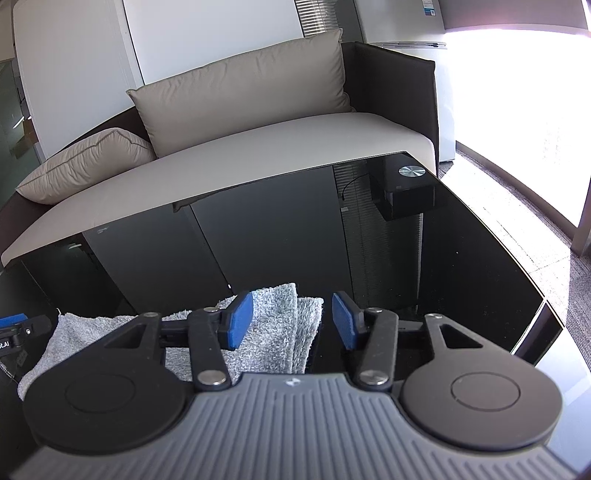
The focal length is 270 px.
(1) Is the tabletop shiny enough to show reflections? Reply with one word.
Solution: Yes
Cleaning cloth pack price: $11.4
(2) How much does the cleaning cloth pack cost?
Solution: $11.4
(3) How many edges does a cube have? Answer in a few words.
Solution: 12 edges
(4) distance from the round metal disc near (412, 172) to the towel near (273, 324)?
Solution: 28.7 centimetres
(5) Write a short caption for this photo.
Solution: Robot gripper over a glossy black table
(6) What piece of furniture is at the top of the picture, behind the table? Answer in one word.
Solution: Sofa
